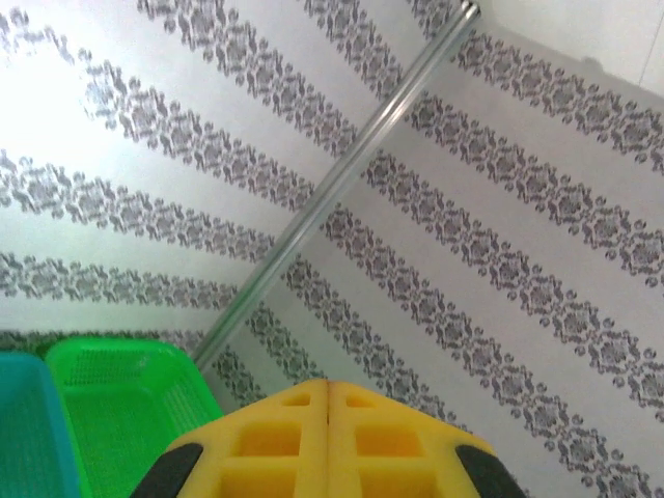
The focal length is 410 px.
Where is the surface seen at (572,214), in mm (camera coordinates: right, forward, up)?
(380, 622, 59)

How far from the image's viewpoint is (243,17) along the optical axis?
0.51 metres

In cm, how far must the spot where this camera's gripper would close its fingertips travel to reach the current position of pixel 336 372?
71.2

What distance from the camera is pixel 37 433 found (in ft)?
1.67

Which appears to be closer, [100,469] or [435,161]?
[100,469]

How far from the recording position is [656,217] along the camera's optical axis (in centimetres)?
56.8

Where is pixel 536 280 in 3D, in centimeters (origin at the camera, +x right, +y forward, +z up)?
(33.1, 63.3, -4.4)

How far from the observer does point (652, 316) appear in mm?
556

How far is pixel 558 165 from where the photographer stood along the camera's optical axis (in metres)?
0.64

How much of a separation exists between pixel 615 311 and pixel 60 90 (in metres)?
0.76

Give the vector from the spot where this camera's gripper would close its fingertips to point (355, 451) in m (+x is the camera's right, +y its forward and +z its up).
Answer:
(0.004, -0.030, 0.003)

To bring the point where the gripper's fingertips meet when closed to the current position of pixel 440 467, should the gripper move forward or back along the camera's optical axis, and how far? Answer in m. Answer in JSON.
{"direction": "back", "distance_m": 0.035}

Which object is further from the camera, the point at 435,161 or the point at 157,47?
the point at 435,161

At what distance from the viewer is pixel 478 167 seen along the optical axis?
702 mm

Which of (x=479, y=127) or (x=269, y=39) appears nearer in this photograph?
(x=269, y=39)

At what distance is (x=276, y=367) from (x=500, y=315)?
0.45 meters

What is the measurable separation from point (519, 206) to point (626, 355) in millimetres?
261

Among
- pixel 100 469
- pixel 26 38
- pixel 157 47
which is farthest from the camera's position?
pixel 100 469

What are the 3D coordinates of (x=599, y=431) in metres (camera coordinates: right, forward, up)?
(0.386, 0.569, -0.252)

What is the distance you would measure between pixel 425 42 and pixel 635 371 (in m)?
0.63

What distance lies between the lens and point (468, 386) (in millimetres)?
661

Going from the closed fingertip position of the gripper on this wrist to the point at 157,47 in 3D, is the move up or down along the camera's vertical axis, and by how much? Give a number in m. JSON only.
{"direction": "up", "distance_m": 0.269}

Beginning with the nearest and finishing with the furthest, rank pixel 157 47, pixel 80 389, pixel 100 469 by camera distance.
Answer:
pixel 157 47
pixel 100 469
pixel 80 389

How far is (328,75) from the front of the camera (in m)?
0.65

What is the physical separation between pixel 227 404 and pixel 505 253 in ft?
2.13

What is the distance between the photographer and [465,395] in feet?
2.17

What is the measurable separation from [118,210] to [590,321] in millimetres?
695
